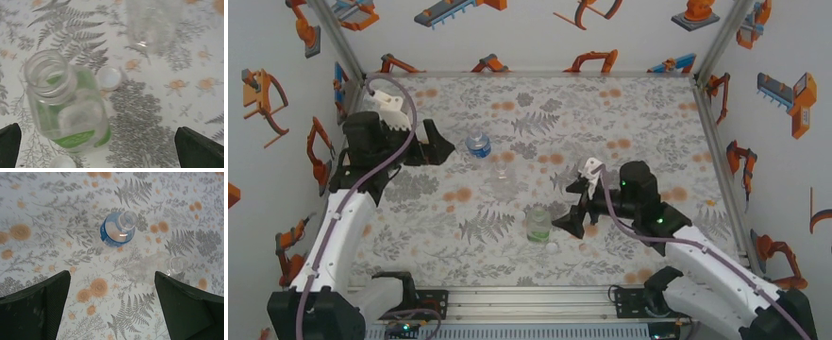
Measure how far the green-tinted bottle at (x=63, y=103) is from the gripper's fingertips. In meters, please.
0.040

